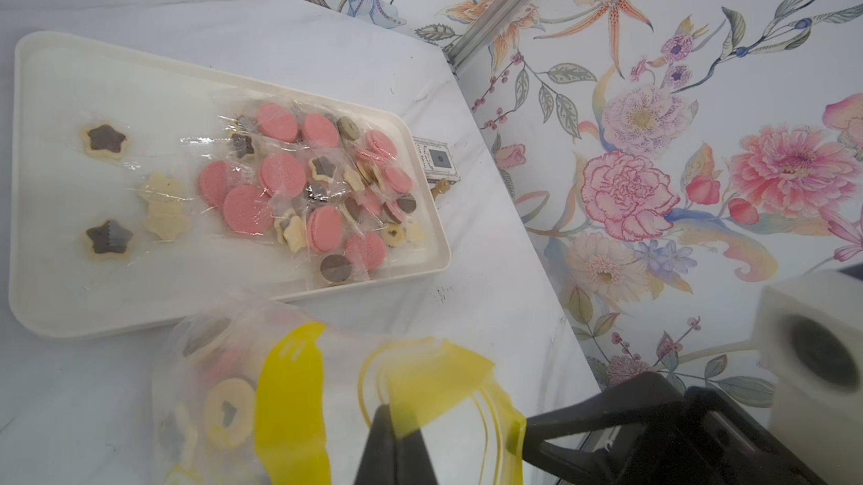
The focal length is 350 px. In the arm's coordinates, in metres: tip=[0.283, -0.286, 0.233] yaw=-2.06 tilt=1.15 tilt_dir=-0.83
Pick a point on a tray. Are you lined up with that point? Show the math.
Tray: at (73, 296)
Spot straight below the gripper: (208, 449)
Error right in the picture ≈ -0.106 m
Error up in the picture ≈ 0.078 m
Picture right, in the arm's axes = (cos(yaw), sin(yaw)) = (cos(-2.06), sin(-2.06)) = (-0.470, -0.883)
Picture up, in the arm's axes = (-sin(yaw), cos(yaw)) = (0.883, -0.470)
Move = error right · picture right + error up · picture up = -0.106 · (-0.470, -0.883) + 0.078 · (0.883, -0.470) = (0.119, 0.057) m
Target = tip + move = (0.283, -0.286) + (0.119, 0.057) = (0.402, -0.229) m
Distance to move = √(0.119² + 0.057²) = 0.132 m
Lined up (within 0.02 m)? 0.132 ≥ 0.02, so no
